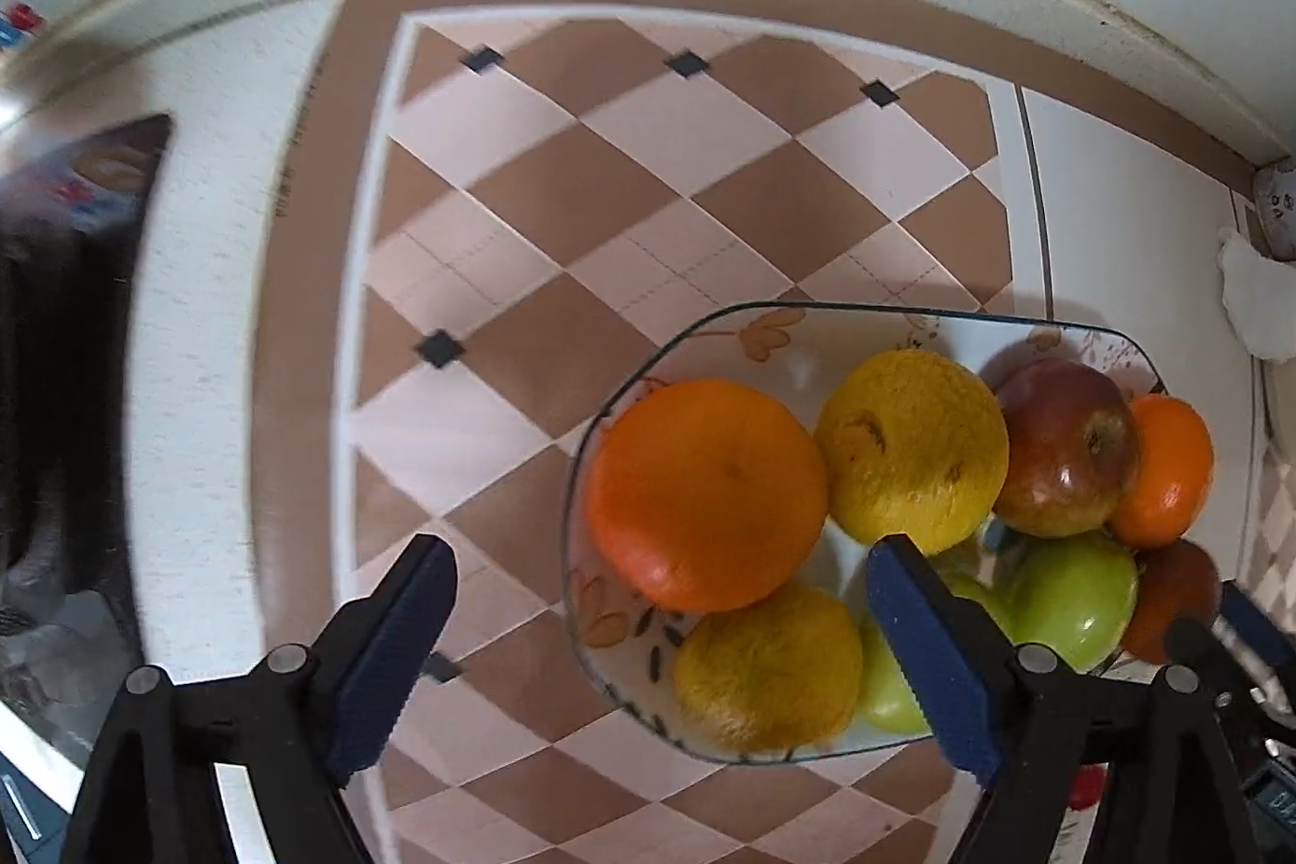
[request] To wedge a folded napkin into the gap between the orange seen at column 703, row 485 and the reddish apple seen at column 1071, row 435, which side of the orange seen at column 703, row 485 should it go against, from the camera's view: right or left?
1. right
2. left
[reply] 1.
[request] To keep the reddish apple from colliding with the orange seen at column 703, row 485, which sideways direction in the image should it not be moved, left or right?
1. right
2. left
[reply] 2.
